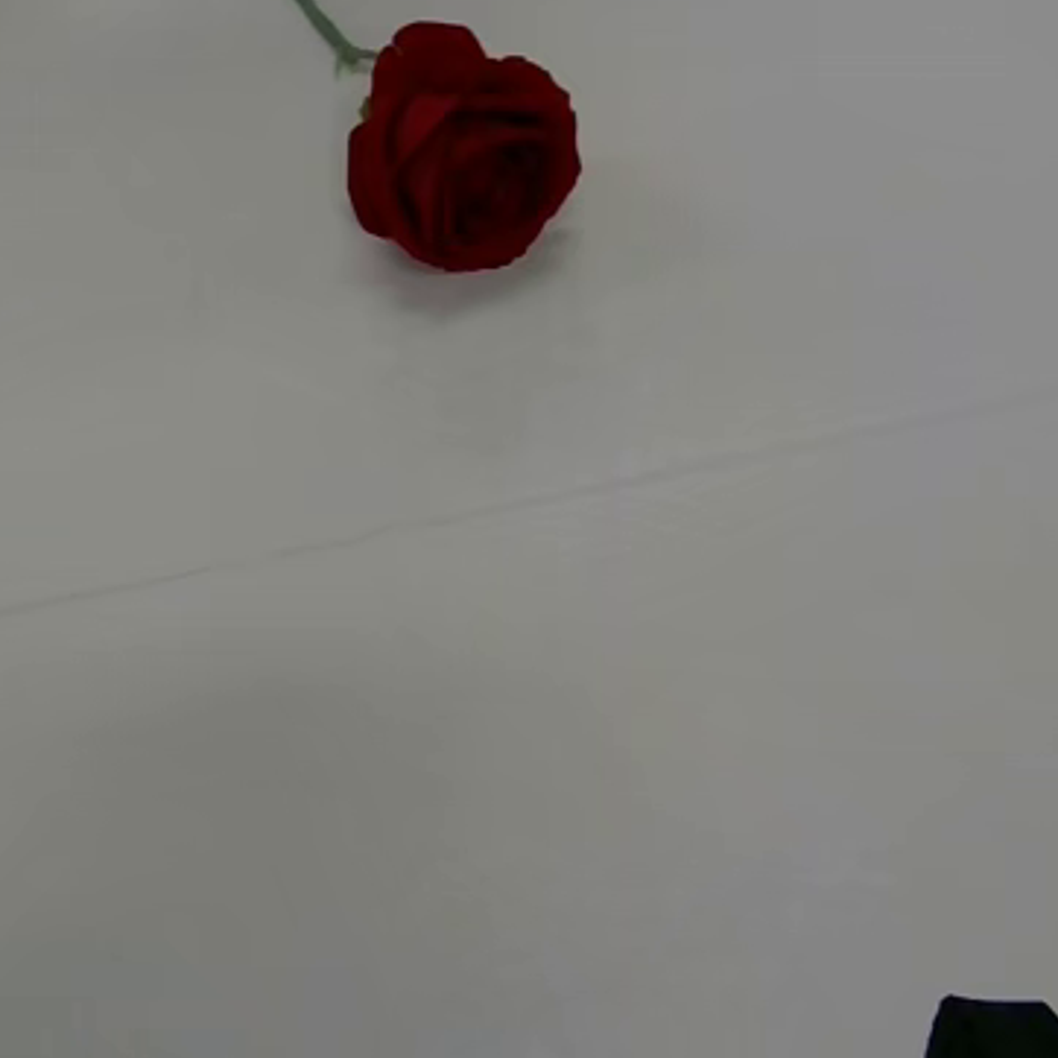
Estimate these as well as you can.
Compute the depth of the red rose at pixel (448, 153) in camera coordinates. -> Roughly 41.7 cm.
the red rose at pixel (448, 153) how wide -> Roughly 8.3 cm.
